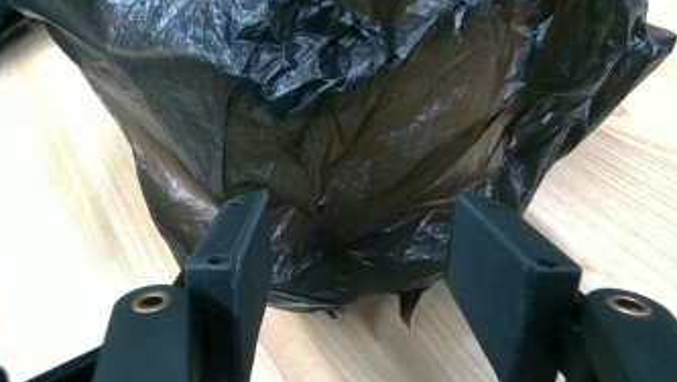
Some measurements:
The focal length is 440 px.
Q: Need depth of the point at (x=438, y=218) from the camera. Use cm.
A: Somewhere near 12.0 cm.
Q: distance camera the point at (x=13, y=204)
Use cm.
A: Roughly 27.5 cm.
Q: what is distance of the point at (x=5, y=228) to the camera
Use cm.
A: About 26.3 cm from the camera.
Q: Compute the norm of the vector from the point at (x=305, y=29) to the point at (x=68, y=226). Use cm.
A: The distance is about 23.3 cm.
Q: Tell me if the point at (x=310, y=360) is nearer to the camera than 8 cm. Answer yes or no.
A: no
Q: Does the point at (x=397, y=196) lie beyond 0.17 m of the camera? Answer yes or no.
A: no
